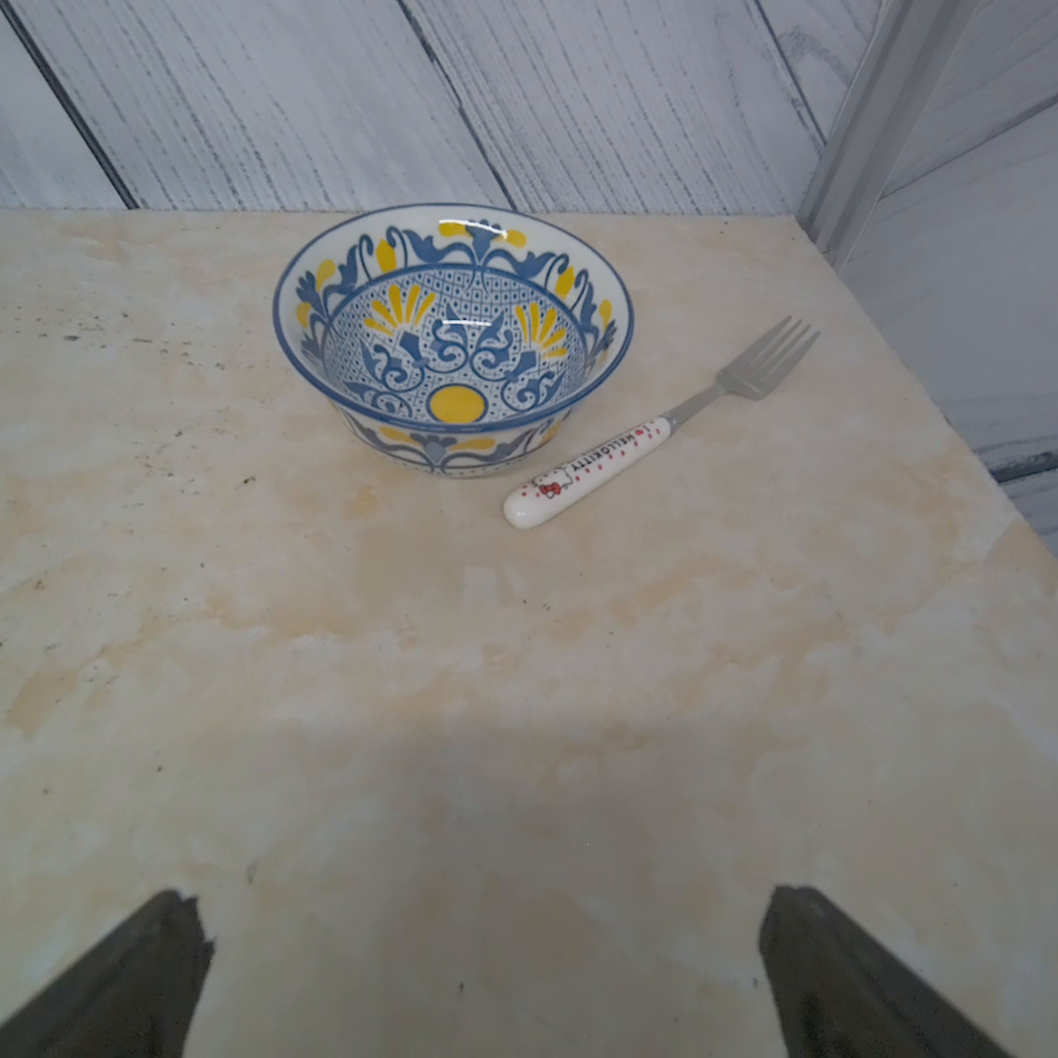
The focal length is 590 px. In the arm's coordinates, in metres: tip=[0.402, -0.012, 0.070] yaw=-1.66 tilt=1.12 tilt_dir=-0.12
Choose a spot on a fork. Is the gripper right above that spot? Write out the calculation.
Fork: at (643, 441)
Where the gripper would land: (479, 938)
Gap right in the image: about 0.060 m
Gap up in the image: about 0.151 m
Image right, in the arm's axes = (cos(yaw), sin(yaw)) = (cos(-1.66), sin(-1.66)) = (-0.089, -0.996)
Image up, in the arm's axes = (-sin(yaw), cos(yaw)) = (0.996, -0.089)
Move = gap right * image right + gap up * image up = 0.060 * (-0.089, -0.996) + 0.151 * (0.996, -0.089) = (0.145, -0.073) m
Target = tip + move = (0.402, -0.012) + (0.145, -0.073) = (0.547, -0.085) m
Distance to move = sqrt(0.145^2 + (-0.073)^2) = 0.162 m
Lined up (within 0.02 m)? 0.162 >= 0.02, so no
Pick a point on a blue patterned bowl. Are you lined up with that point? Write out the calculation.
Blue patterned bowl: at (452, 339)
Where the gripper would land: (479, 938)
Gap right in the image: about -0.015 m
Gap up in the image: about 0.188 m
Image right, in the arm's axes = (cos(yaw), sin(yaw)) = (cos(-1.66), sin(-1.66)) = (-0.089, -0.996)
Image up, in the arm's axes = (-sin(yaw), cos(yaw)) = (0.996, -0.089)
Move = gap right * image right + gap up * image up = -0.015 * (-0.089, -0.996) + 0.188 * (0.996, -0.089) = (0.189, -0.002) m
Target = tip + move = (0.402, -0.012) + (0.189, -0.002) = (0.591, -0.014) m
Distance to move = sqrt(0.189^2 + (-0.002)^2) = 0.189 m
Lined up (within 0.02 m)? 0.189 >= 0.02, so no
